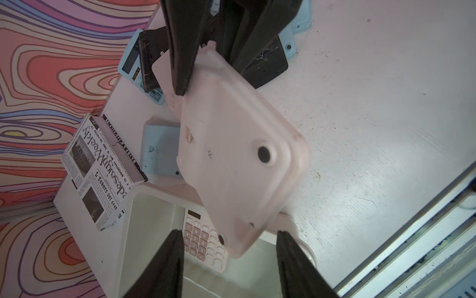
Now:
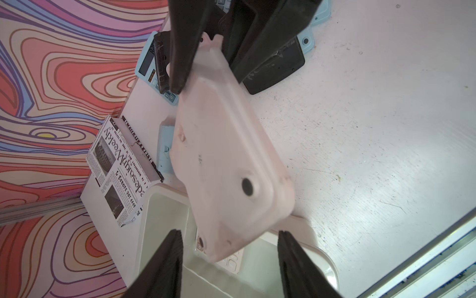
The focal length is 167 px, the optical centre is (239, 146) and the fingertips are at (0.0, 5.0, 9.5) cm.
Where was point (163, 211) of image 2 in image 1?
[148, 212]
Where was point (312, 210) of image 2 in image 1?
[295, 207]
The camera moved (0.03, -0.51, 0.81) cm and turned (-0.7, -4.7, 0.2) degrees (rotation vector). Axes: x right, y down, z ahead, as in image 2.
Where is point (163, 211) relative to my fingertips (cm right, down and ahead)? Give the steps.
Match in image 1: (148, 212)
Lens distortion: small
Without the rotation = (148, 212) rotated by (0.7, 4.7, -0.2) degrees = (166, 207)
Disparity in y = 207 - 211 = -4 px, too small to triangulate
Estimated depth ≈ 29.2 cm
Right of the camera ≈ -13.4 cm
Down from the camera ≈ 10.6 cm
Offset = (right, down, depth) - fingertips = (-13.4, 10.6, 29.2) - (0.0, 5.0, 9.5) = (-13.4, 5.6, 19.7) cm
Is that point where the fingertips would close? no
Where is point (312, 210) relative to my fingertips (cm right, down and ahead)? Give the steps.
Match in image 1: (295, 207)
Lens distortion: small
Without the rotation = (295, 207) rotated by (0.7, 4.7, -0.2) degrees = (311, 206)
Disparity in y = 206 - 210 = -4 px, too small to triangulate
Estimated depth ≈ 31.0 cm
Right of the camera ≈ 13.7 cm
Down from the camera ≈ 11.2 cm
Offset = (right, down, depth) - fingertips = (13.7, 11.2, 31.0) - (0.0, 5.0, 9.5) = (13.7, 6.2, 21.5) cm
Is that point where the fingertips would close? no
